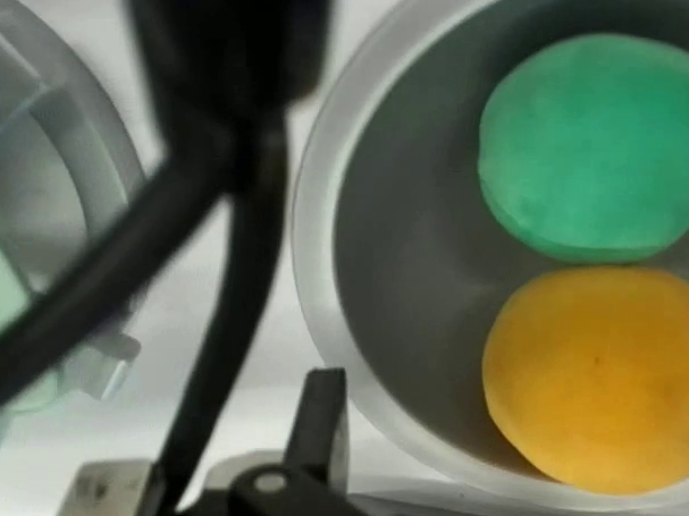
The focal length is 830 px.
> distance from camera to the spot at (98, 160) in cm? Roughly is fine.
The spot at (98, 160) sits about 21 cm away.
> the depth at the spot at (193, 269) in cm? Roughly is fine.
Maybe 23 cm.
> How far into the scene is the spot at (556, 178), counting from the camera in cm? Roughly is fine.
I'd estimate 20 cm.
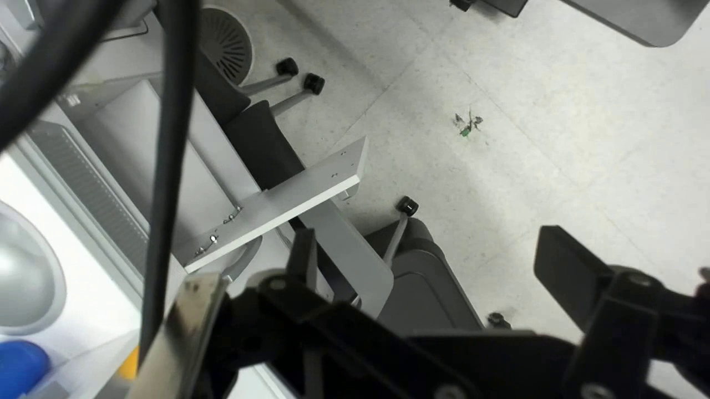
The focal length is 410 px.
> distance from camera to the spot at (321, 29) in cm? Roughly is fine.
The spot at (321, 29) sits about 113 cm away.
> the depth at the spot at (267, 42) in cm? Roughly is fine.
Maybe 116 cm.
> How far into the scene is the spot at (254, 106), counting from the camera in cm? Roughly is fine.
I'd estimate 78 cm.
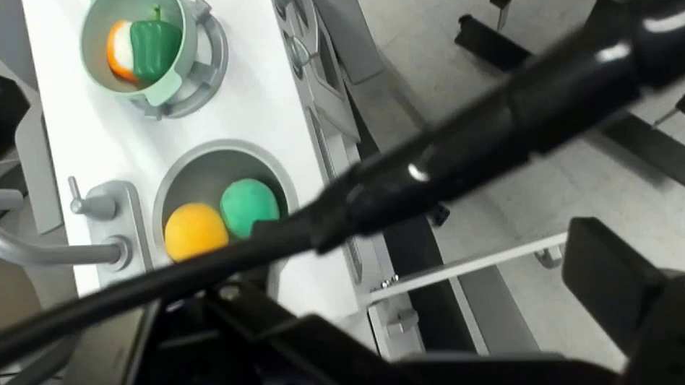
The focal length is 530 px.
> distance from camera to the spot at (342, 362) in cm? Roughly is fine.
The spot at (342, 362) sits about 9 cm away.
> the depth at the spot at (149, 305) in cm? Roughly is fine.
Maybe 11 cm.
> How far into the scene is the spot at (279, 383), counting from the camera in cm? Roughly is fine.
I'd estimate 9 cm.
